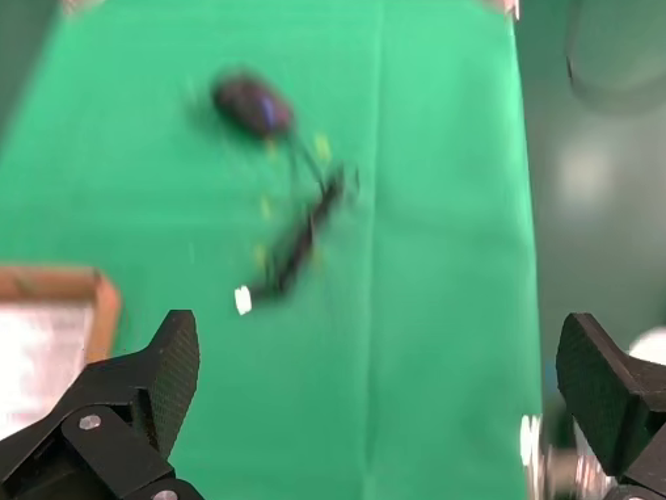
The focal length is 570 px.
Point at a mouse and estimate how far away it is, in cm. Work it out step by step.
Location: (251, 104)
Edge pixels: (239, 126), (268, 85)
Apparent size = √((268 − 239)² + (126 − 85)²) = 50 px
Real size ≈ 5.3 cm
Depth = focal length × real size / apparent size = 570 × 5.3 / 50 = 60.4 cm
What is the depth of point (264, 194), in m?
0.58
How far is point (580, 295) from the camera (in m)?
0.52
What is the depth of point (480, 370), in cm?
48.7
